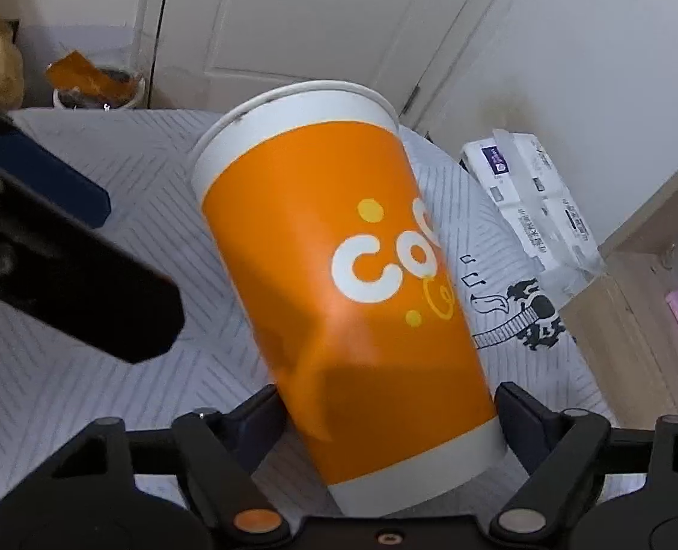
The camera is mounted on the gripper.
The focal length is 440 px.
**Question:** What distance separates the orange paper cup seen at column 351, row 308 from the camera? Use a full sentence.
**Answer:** The estimated depth of the orange paper cup seen at column 351, row 308 from the camera is 12.7 cm.

